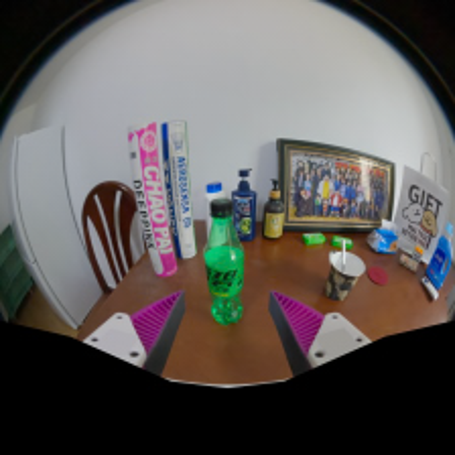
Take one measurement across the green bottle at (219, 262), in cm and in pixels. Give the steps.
Physical span ≈ 5.4 cm
Endpoints: (206, 262), (242, 262)
Span in pixels = 242 − 206 = 36 px
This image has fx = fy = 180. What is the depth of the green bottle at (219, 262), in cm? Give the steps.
Distance = focal length × physical span / span in pixels = 180 × 5.4 / 36 = 27.0 cm
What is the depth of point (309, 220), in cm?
65.2
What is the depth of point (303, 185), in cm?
61.9
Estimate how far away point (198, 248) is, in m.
0.59
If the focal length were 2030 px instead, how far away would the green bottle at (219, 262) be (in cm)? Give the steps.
Distance = focal length × physical span / span in pixels = 2030 × 5.4 / 36 = 304.5 cm
